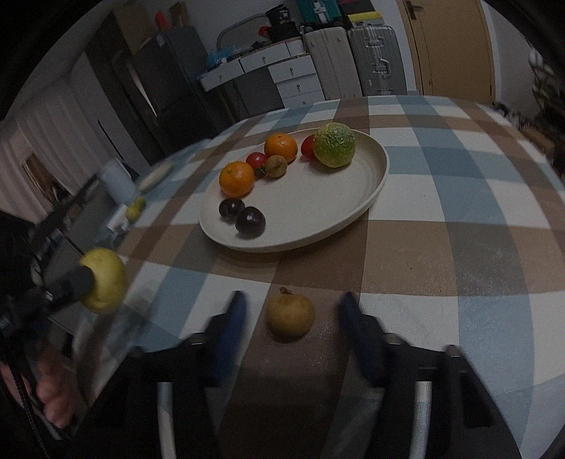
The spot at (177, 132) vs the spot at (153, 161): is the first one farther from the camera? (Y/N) N
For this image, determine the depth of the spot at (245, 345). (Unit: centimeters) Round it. Close to 13 centimeters.
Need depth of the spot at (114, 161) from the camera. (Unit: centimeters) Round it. It's roughly 76 centimeters from the lens.
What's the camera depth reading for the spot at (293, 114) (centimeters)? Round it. It's about 43 centimeters away.
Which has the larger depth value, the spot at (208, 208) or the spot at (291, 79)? The spot at (291, 79) is the more distant one.
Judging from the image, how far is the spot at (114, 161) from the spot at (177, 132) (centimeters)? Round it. Just about 145 centimeters.
